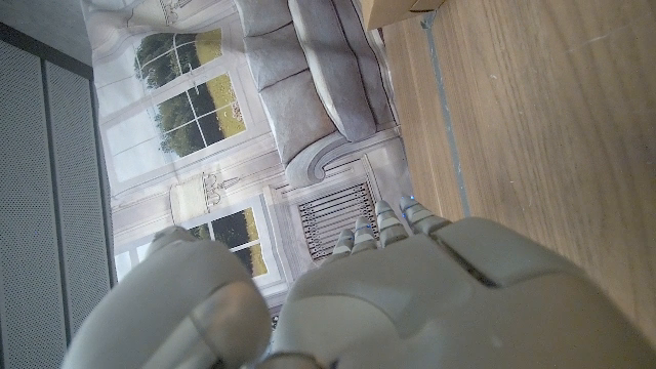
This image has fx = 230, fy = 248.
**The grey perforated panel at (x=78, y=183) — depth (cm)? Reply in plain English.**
Close to 115.7 cm.

